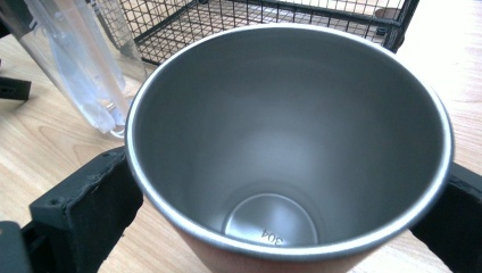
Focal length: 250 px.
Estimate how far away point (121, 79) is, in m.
0.203
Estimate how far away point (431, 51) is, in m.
0.301
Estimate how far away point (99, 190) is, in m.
0.064
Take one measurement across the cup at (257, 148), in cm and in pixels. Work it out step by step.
Actual size ≈ 7.0 cm
Endpoints: (126, 148), (453, 148)
Apparent size = 453 - 126 = 327 px
